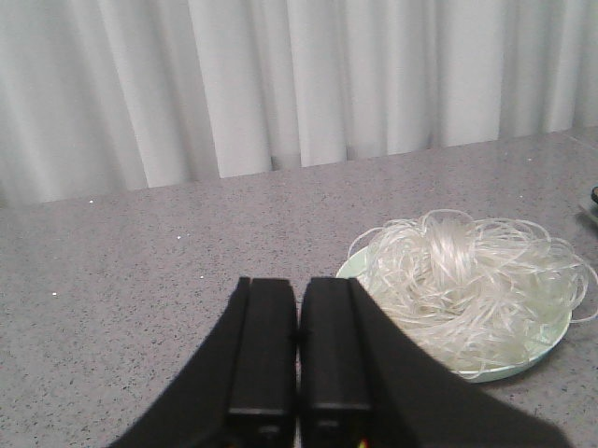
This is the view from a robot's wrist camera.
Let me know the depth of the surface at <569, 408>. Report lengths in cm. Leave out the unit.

29.1

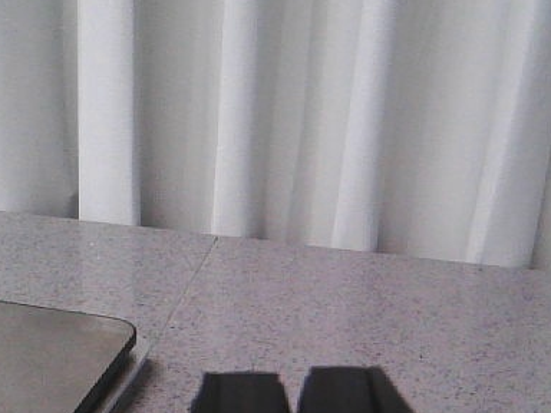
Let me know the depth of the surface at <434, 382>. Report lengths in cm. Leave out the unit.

50.2

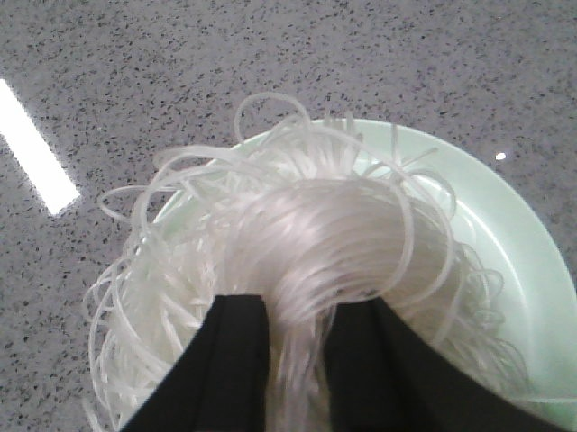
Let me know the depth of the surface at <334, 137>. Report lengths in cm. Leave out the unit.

14.0

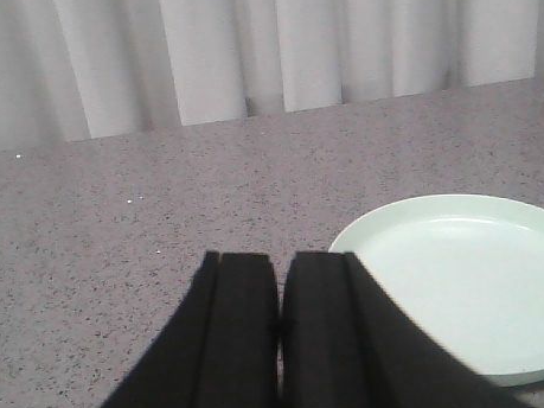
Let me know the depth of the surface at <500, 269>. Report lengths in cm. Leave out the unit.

40.1

